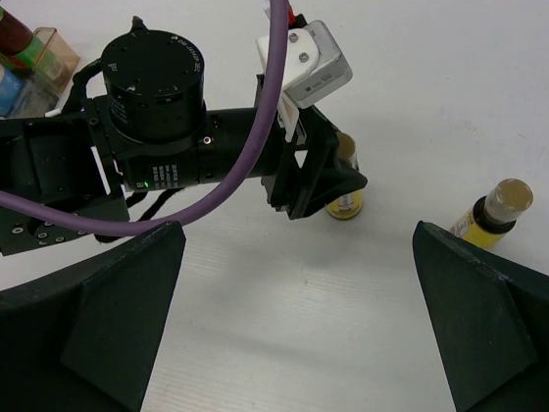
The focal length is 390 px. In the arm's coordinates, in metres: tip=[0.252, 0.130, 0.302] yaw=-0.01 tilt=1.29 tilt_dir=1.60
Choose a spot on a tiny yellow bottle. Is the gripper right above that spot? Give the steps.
Tiny yellow bottle: at (482, 226)
Spot straight below the gripper: (336, 308)
Gap right in the image ≈ 0.135 m
Gap up in the image ≈ 0.057 m
Image right, in the arm's axes = (cos(yaw), sin(yaw)) = (cos(-0.01), sin(-0.01)) = (1.000, -0.010)
Image up, in the arm's axes = (-sin(yaw), cos(yaw)) = (0.010, 1.000)
Move = gap right × image right + gap up × image up = 0.135 × (1.000, -0.010) + 0.057 × (0.010, 1.000) = (0.136, 0.056) m
New position = tip + move = (0.252, 0.130) + (0.136, 0.056) = (0.388, 0.186) m
Length of the move = √(0.136² + 0.056²) = 0.147 m
Lined up (within 0.02 m)? 0.147 ≥ 0.02, so no
